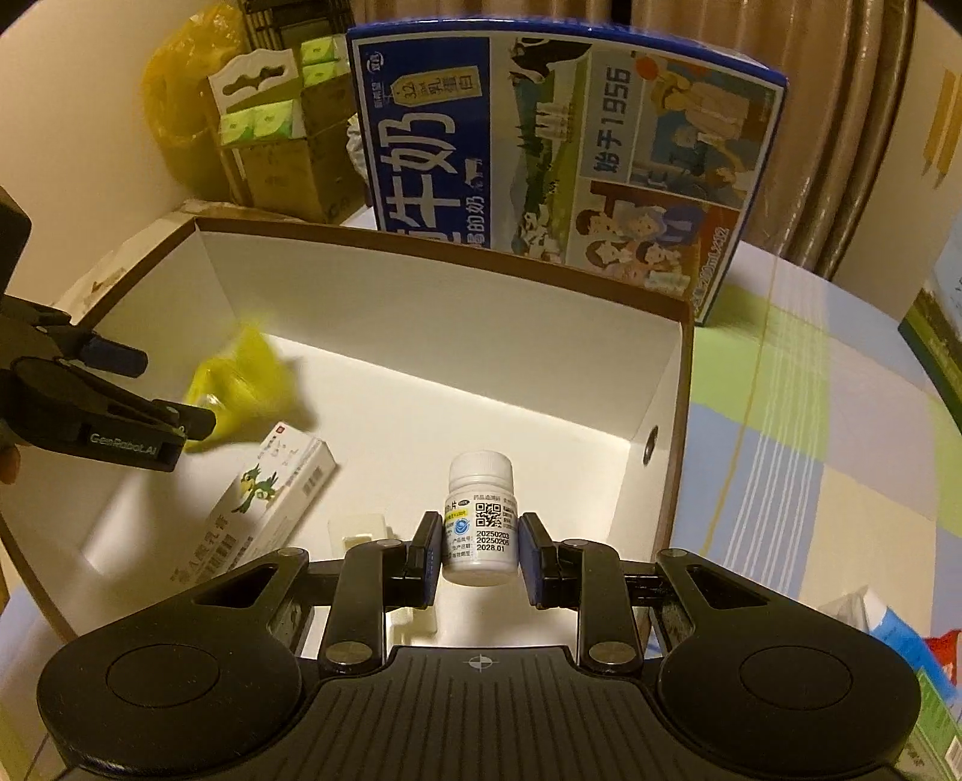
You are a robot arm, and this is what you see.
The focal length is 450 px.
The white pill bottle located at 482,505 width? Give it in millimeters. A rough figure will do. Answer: 21 mm
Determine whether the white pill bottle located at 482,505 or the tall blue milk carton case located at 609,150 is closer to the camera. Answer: the white pill bottle
